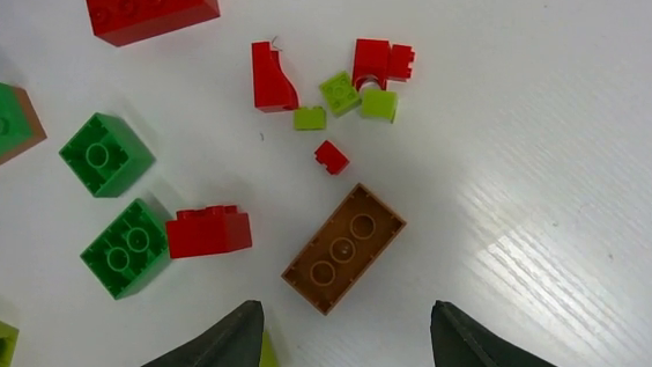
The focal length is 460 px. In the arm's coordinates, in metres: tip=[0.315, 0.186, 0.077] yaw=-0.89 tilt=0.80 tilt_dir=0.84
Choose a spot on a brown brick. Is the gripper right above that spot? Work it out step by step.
Brown brick: pixel (342, 249)
Spot straight below the gripper: (377, 273)
Error right in the picture ≈ -0.016 m
Error up in the picture ≈ 0.013 m
Picture right, in the arm's axes = (cos(yaw), sin(yaw)) = (cos(-0.89), sin(-0.89)) = (0.629, -0.777)
Picture up, in the arm's axes = (-sin(yaw), cos(yaw)) = (0.777, 0.629)
Move = error right · picture right + error up · picture up = -0.016 · (0.629, -0.777) + 0.013 · (0.777, 0.629) = (0.000, 0.021) m
Goal = tip + move = (0.315, 0.186) + (0.000, 0.021) = (0.315, 0.207) m
Length of the move = √(0.000² + 0.021²) = 0.021 m
Lined up (within 0.02 m)? 0.021 ≥ 0.02, so no
